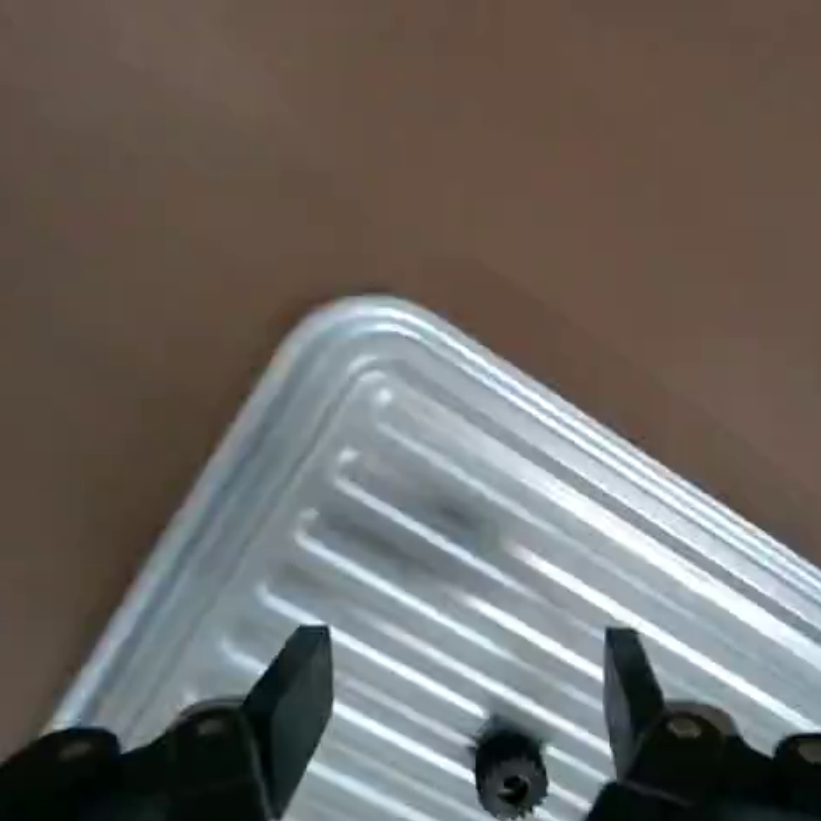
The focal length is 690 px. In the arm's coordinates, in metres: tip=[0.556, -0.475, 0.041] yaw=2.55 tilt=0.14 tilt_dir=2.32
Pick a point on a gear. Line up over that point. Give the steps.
Gear: at (510, 770)
Going straight down, the gripper lands at: (460, 579)
Error right in the picture ≈ 0.014 m
Error up in the picture ≈ -0.056 m
Picture right, in the arm's axes = (cos(yaw), sin(yaw)) = (cos(2.55), sin(2.55)) = (-0.830, 0.558)
Picture up, in the arm's axes = (-sin(yaw), cos(yaw)) = (-0.558, -0.830)
Move = error right · picture right + error up · picture up = 0.014 · (-0.830, 0.558) + (-0.056) · (-0.558, -0.830) = (0.020, 0.054) m
Goal = tip + move = (0.556, -0.475) + (0.020, 0.054) = (0.576, -0.421) m
Length of the move = √(0.020² + 0.054²) = 0.058 m
Already lined up (within 0.02 m)? 0.058 ≥ 0.02, so no
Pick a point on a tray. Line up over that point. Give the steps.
Tray: at (404, 494)
Going straight down, the gripper lands at: (460, 579)
Error right in the picture ≈ -0.016 m
Error up in the picture ≈ 0.025 m
Picture right, in the arm's axes = (cos(yaw), sin(yaw)) = (cos(2.55), sin(2.55)) = (-0.830, 0.558)
Picture up, in the arm's axes = (-sin(yaw), cos(yaw)) = (-0.558, -0.830)
Move = error right · picture right + error up · picture up = -0.016 · (-0.830, 0.558) + 0.025 · (-0.558, -0.830) = (-0.001, -0.030) m
Goal = tip + move = (0.556, -0.475) + (-0.001, -0.030) = (0.555, -0.505) m
Length of the move = √((-0.001)² + (-0.030)²) = 0.030 m
Already lined up (within 0.02 m)? 0.030 ≥ 0.02, so no
